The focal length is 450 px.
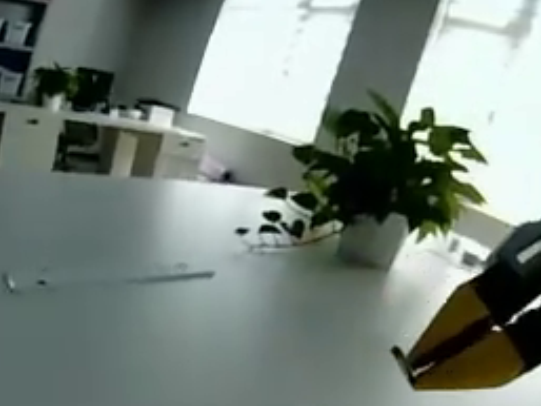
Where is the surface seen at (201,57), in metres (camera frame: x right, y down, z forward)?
(-0.748, -1.545, 4.519)

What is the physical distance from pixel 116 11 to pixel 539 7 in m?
4.930

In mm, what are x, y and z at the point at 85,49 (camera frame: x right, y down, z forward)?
(-2367, -2018, 5126)

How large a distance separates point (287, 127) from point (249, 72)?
78.1cm

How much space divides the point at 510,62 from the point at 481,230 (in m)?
1.059

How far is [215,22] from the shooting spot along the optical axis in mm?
4418

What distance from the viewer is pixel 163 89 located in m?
4.913

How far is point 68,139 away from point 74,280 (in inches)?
154.40

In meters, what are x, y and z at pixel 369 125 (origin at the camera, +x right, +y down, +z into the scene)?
(0.200, -0.164, 0.897)

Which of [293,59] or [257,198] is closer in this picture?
[257,198]

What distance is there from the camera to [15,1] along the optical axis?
168.26 inches

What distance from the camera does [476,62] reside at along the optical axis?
248.2 cm

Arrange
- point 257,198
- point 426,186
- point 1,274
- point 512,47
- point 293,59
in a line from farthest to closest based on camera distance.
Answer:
point 293,59 > point 512,47 > point 257,198 > point 426,186 > point 1,274

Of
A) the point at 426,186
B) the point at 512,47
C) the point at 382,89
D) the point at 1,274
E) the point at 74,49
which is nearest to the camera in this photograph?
the point at 1,274

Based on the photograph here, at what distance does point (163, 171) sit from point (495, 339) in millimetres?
3360

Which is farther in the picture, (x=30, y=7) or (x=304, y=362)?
(x=30, y=7)

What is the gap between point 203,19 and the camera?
180.35 inches

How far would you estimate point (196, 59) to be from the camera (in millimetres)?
4554

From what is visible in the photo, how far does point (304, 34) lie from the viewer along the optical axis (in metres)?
3.562

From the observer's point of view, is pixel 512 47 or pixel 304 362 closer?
pixel 304 362

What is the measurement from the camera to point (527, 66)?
7.405 ft

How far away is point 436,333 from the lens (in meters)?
0.184

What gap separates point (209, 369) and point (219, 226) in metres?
0.529
